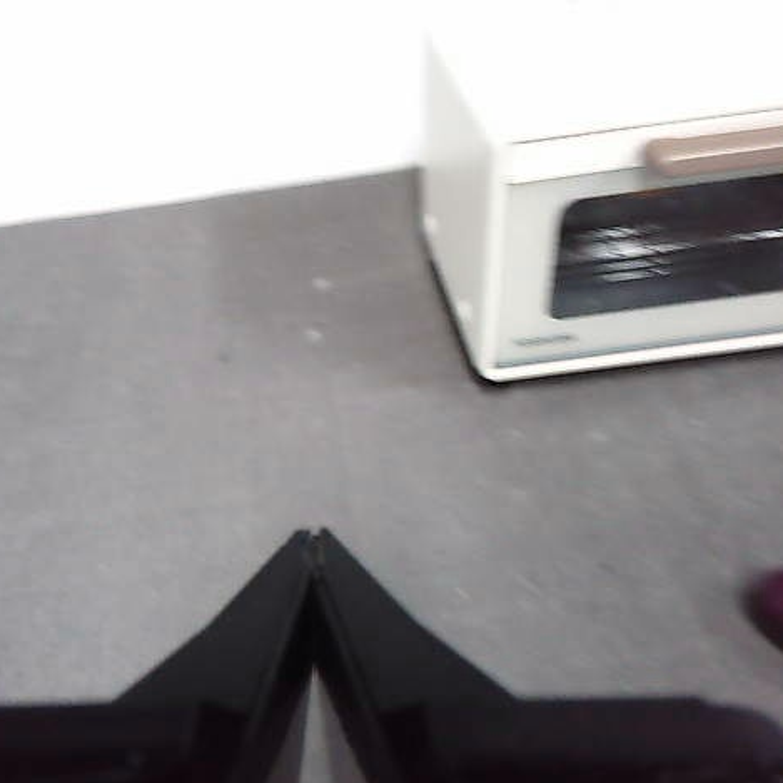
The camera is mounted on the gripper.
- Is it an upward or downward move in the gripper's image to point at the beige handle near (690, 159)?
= up
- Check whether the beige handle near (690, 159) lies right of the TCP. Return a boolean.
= true
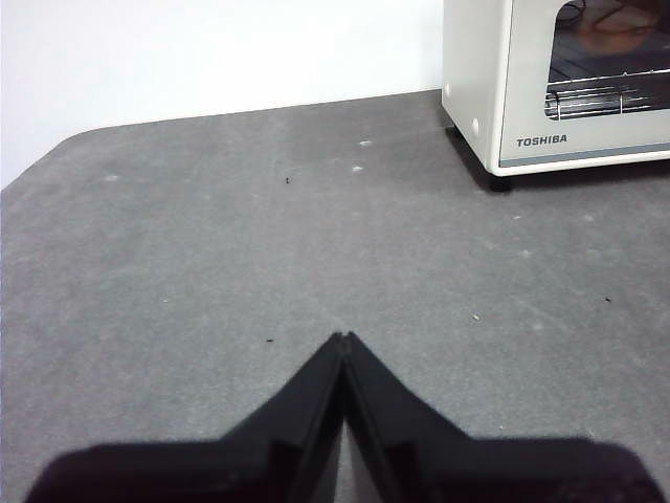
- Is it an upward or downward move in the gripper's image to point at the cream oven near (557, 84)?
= up
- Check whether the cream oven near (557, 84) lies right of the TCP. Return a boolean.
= true
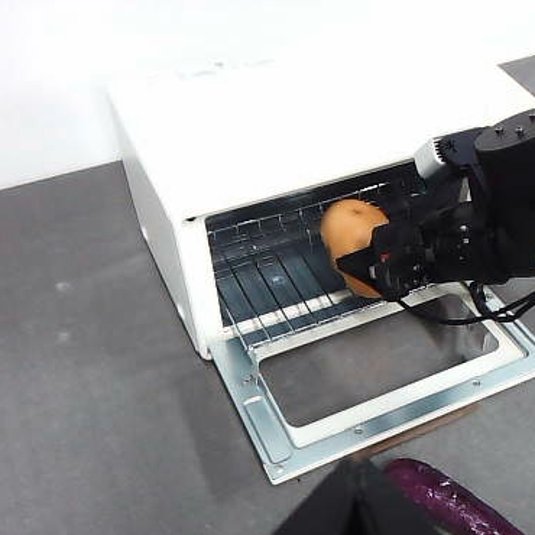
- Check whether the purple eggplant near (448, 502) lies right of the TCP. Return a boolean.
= true
